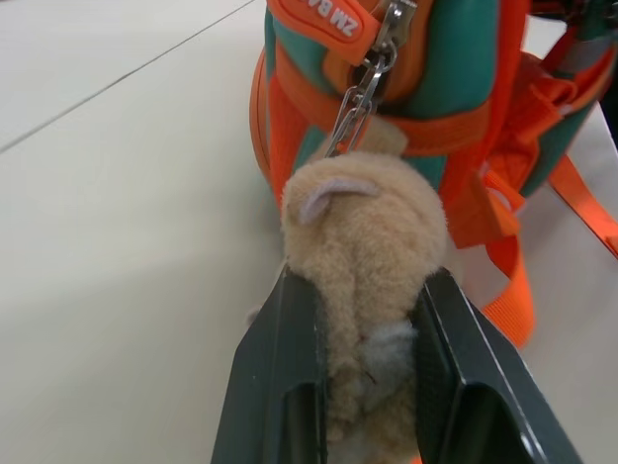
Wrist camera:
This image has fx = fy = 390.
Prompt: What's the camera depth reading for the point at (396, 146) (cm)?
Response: 10.1

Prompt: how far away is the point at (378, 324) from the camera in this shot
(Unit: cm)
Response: 6.8

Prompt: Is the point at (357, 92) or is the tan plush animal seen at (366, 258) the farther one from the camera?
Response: point at (357, 92)

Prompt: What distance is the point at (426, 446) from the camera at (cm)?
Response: 6.6

